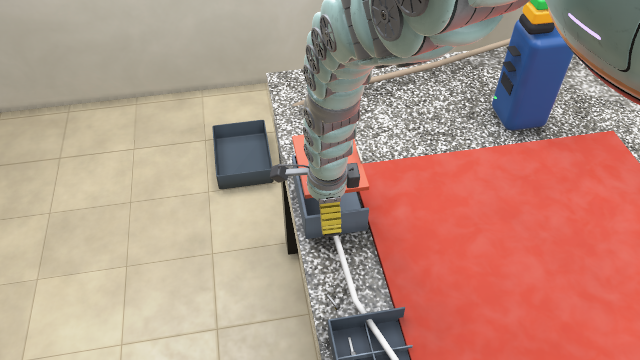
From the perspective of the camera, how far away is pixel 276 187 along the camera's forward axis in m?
2.214

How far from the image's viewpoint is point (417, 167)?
1.268 meters

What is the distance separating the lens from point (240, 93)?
2.616 meters

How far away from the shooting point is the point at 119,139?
7.886 feet

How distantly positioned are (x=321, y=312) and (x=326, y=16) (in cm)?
61.9

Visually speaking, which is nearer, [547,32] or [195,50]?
[547,32]

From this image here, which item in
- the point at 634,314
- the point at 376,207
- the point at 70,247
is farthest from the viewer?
the point at 70,247

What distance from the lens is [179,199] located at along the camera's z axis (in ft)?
7.127

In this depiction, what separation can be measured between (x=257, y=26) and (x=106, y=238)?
1094mm

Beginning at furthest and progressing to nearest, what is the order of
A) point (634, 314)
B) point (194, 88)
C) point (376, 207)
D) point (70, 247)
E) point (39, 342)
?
point (194, 88), point (70, 247), point (39, 342), point (376, 207), point (634, 314)

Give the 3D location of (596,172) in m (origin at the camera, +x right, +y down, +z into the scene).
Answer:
(0.622, -0.017, 1.257)

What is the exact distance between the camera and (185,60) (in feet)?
8.200

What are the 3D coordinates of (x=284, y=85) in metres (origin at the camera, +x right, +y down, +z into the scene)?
(-0.095, -0.253, 1.495)

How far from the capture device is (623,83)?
16.98 inches

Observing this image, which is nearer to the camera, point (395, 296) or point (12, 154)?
point (395, 296)

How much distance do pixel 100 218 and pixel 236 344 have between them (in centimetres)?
76.0

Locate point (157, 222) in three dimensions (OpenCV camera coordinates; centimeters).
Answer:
(-60.9, 15.9, 209.5)

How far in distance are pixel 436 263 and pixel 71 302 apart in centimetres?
133.3

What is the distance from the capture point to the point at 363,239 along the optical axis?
114.8cm

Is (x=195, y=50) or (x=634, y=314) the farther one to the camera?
(x=195, y=50)

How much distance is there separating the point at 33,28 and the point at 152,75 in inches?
19.74

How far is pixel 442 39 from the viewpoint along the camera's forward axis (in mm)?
430

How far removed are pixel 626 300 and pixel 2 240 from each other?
199.7 cm
